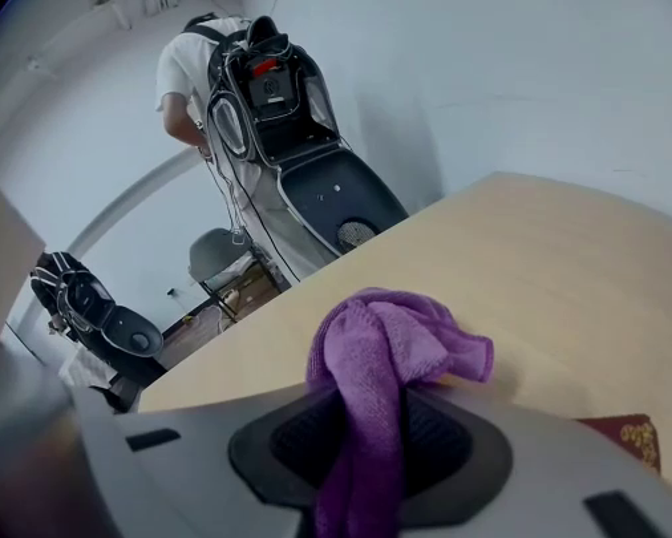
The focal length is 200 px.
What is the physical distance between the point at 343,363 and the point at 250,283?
77.24 inches

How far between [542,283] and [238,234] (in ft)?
5.118

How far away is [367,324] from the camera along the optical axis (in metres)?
0.099

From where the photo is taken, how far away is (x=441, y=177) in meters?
0.674

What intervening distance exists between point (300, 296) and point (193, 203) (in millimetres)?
2100

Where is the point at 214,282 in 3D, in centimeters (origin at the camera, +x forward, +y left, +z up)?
(146.0, 94.2, -9.4)

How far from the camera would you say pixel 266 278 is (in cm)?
189.0

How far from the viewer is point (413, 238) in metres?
0.321

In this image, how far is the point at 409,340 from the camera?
0.093m

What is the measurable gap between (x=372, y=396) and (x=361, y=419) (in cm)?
1.3

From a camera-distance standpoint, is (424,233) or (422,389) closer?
(422,389)

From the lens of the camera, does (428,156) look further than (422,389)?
Yes

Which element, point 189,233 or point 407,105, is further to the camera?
point 189,233

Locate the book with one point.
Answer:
[628, 441]

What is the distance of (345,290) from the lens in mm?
276

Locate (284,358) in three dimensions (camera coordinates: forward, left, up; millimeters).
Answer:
(220, 62, -102)

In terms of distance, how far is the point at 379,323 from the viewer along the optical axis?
0.324 feet

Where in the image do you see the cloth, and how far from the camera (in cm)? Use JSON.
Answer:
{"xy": [373, 373], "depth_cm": 8.2}

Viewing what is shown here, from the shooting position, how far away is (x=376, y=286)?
259mm

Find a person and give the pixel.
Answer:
(194, 72)
